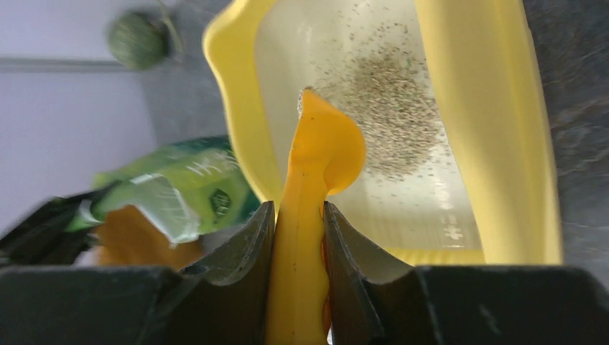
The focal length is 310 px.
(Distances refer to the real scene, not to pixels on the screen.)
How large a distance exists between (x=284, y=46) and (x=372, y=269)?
390 mm

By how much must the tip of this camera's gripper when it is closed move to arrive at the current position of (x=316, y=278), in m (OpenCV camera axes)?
(0.007, 0.019, -0.041)

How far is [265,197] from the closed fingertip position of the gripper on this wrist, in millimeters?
220

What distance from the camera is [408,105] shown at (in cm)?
33.4

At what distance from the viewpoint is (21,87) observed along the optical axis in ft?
2.576

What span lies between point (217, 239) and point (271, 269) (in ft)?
2.259

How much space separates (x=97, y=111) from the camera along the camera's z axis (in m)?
0.896

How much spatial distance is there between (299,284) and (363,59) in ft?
1.045

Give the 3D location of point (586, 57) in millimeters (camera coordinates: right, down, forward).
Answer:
(215, -88, 233)

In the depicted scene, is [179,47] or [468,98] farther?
[179,47]

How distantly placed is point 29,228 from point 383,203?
15.47 inches

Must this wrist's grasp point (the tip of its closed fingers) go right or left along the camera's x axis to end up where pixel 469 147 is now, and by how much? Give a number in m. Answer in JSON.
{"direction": "right", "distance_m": 0.099}

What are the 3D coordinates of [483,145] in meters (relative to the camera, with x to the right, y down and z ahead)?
(0.106, -0.016, 0.181)

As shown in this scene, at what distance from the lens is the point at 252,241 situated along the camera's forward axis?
96 mm

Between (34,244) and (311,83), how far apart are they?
0.364 m

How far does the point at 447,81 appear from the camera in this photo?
17.0 cm

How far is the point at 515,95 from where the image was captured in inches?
7.62

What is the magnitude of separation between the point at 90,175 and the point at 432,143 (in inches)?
36.32

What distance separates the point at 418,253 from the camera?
360 millimetres

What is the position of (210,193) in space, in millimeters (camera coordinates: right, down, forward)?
(-99, 22, 330)

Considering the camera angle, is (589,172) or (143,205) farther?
(143,205)

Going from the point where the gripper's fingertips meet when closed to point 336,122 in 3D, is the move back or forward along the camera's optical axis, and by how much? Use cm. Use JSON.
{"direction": "forward", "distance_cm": 4.1}

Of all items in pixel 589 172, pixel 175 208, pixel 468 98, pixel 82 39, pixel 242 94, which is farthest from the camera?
pixel 82 39

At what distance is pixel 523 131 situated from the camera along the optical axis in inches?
7.80

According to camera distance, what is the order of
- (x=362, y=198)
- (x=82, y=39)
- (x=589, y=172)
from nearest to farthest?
(x=589, y=172)
(x=362, y=198)
(x=82, y=39)

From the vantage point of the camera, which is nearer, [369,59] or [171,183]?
[171,183]

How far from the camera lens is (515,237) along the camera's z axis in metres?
0.196
